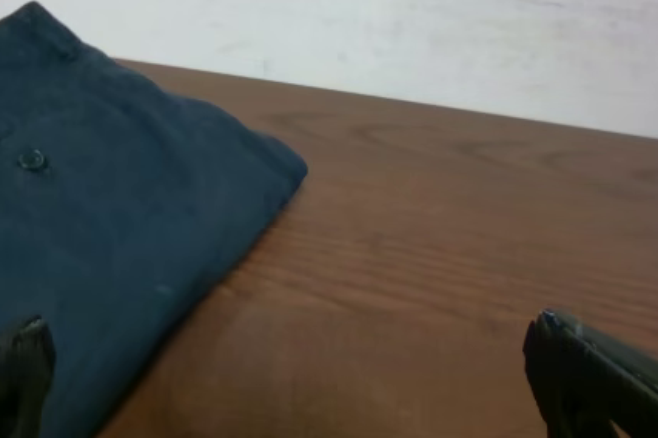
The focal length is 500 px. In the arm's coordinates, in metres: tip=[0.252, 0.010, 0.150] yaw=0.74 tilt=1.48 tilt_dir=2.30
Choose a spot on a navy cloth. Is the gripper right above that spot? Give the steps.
Navy cloth: pixel (22, 188)
Going straight down, the gripper lands: below the picture
Offset right in the picture ≈ -0.125 m
Offset up in the picture ≈ 0.143 m
Picture right, in the arm's axes = (cos(yaw), sin(yaw)) = (cos(0.74), sin(0.74)) = (0.738, 0.674)
Picture up, in the arm's axes = (-sin(yaw), cos(yaw)) = (-0.674, 0.738)
Move = offset right × picture right + offset up × picture up = -0.125 × (0.738, 0.674) + 0.143 × (-0.674, 0.738) = (-0.189, 0.021) m
Goal = tip + move = (0.252, 0.010) + (-0.189, 0.021) = (0.063, 0.031) m
Length of the move = √((-0.189)² + 0.021²) = 0.190 m
Lined up (within 0.02 m)? 0.190 ≥ 0.02, so no
